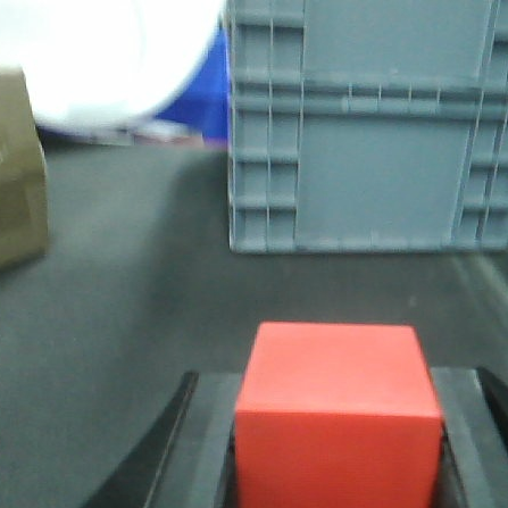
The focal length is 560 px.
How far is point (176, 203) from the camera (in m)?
0.922
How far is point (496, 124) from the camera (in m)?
0.739
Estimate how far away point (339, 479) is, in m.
0.090
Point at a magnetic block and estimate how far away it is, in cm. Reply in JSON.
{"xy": [340, 415], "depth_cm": 8.6}
